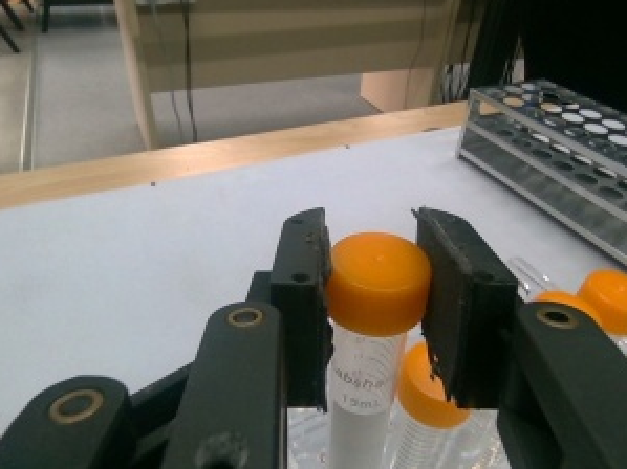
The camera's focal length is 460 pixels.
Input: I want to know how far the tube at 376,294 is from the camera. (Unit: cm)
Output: around 9.1cm
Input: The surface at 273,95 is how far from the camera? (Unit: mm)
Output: around 2472mm
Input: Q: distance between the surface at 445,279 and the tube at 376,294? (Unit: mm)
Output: around 14mm
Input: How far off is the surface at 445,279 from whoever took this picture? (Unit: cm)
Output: around 8.9cm
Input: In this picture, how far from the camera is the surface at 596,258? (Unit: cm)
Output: around 35.0cm
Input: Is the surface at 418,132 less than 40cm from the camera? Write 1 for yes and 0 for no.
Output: 0
